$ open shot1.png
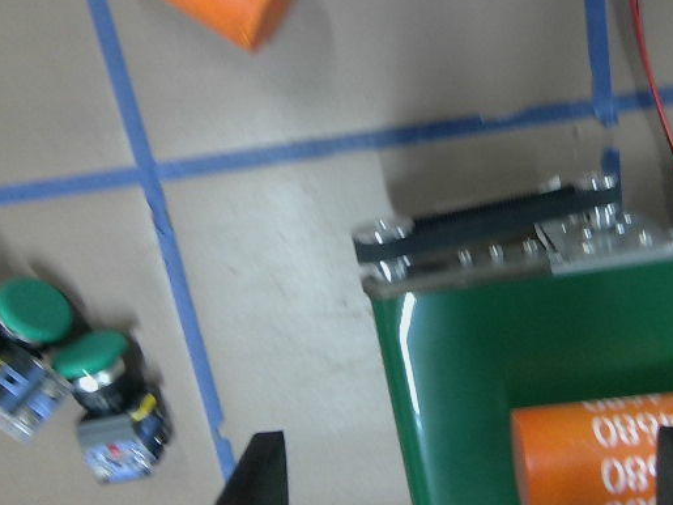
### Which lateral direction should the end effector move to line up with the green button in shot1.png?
left

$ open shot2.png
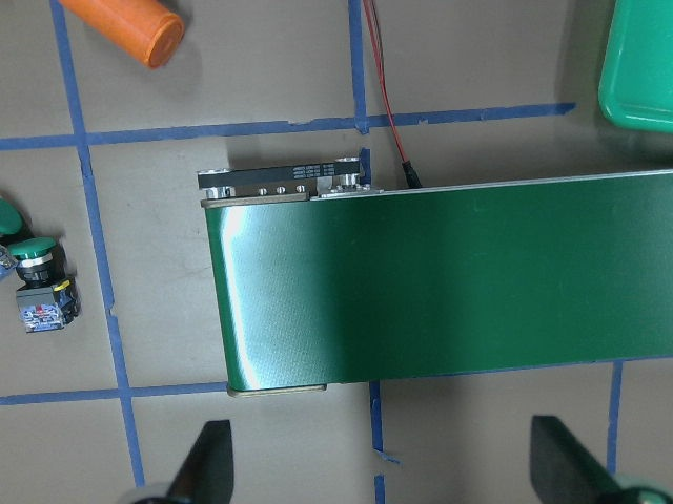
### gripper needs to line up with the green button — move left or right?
left

